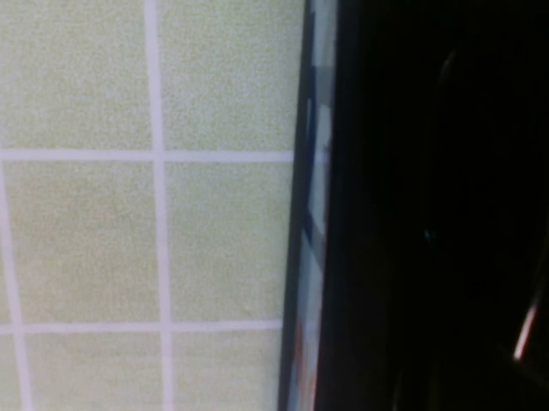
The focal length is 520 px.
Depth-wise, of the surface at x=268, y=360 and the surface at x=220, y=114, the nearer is the surface at x=220, y=114.
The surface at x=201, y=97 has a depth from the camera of 12.7 centimetres.
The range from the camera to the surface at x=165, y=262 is 13.8 centimetres.
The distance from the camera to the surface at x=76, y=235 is 13.5 centimetres.
